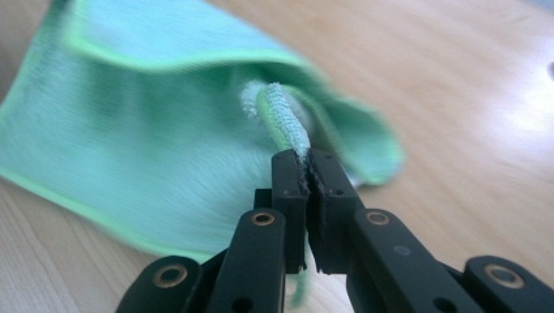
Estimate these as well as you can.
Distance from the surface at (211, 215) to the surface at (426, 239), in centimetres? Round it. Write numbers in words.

Fourteen centimetres.

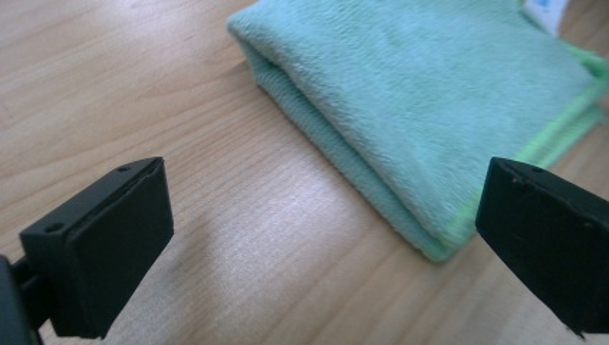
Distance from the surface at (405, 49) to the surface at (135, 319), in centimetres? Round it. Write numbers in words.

Fourteen centimetres.

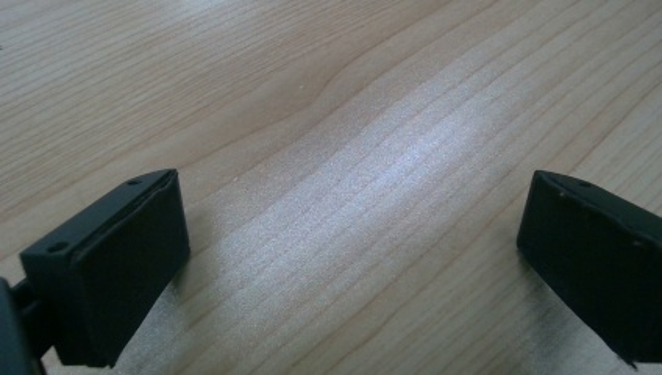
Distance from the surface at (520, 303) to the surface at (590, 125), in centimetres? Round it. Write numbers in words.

Seven centimetres.

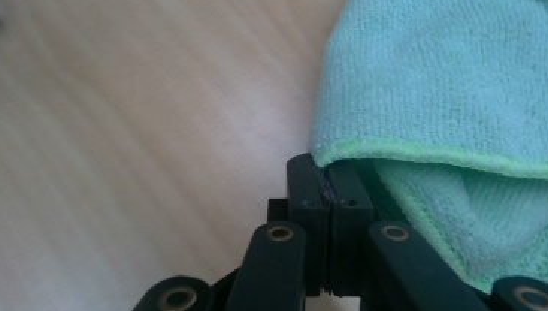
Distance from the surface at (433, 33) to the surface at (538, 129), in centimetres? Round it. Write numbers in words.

Six centimetres.

